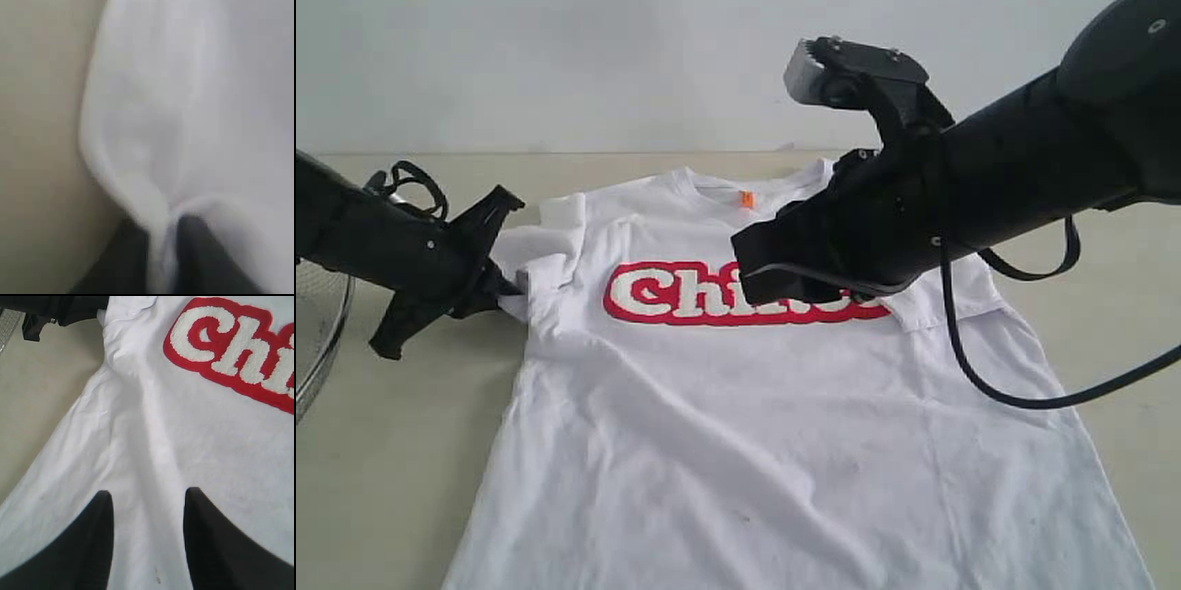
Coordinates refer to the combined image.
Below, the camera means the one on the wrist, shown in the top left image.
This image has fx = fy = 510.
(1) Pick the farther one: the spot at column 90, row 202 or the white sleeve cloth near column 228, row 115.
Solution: white sleeve cloth near column 228, row 115
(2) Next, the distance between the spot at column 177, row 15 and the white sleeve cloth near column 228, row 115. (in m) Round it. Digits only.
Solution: 0.03
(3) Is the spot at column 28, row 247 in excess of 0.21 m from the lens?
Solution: no
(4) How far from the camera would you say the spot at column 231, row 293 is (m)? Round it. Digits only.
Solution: 0.09
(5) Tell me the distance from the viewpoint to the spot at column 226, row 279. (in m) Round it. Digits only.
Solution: 0.09
